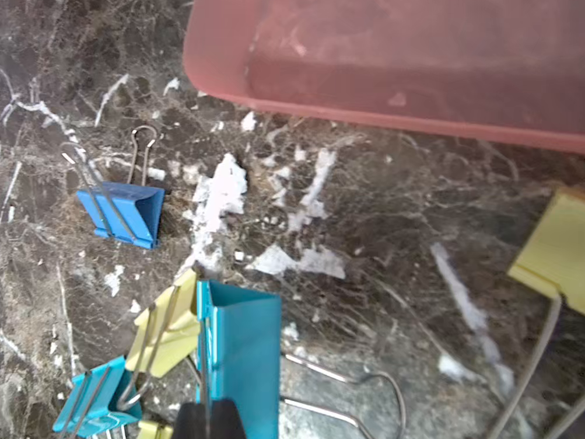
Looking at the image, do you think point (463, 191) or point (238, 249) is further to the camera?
point (238, 249)

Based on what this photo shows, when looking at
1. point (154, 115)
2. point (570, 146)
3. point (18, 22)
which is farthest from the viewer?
point (18, 22)

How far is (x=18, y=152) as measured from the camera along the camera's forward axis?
28.6cm

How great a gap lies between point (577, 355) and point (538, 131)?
0.071m

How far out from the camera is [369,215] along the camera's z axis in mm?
180

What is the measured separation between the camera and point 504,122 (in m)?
0.165

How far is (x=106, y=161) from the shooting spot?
0.244 meters

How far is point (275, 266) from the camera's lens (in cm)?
19.4

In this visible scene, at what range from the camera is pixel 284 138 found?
7.73 inches

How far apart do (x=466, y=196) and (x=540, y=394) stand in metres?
0.066

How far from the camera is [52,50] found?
27.7 centimetres

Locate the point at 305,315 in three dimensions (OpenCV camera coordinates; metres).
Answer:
(0.004, 0.040, 0.187)

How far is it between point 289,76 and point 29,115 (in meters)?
0.233

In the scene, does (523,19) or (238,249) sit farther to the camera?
(238,249)

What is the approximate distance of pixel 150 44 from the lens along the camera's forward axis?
23.7 cm

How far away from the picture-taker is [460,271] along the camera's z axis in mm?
167

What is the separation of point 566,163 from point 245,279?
0.130m

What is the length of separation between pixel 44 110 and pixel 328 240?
247 millimetres

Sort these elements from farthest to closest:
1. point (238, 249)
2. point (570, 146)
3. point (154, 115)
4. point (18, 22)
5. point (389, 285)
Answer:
point (18, 22)
point (154, 115)
point (238, 249)
point (389, 285)
point (570, 146)

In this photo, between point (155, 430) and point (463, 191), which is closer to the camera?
point (463, 191)

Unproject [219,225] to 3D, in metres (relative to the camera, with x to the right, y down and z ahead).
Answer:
(-0.040, 0.003, 0.204)

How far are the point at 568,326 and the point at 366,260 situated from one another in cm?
6.5

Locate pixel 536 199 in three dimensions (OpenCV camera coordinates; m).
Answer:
(0.081, -0.007, 0.160)
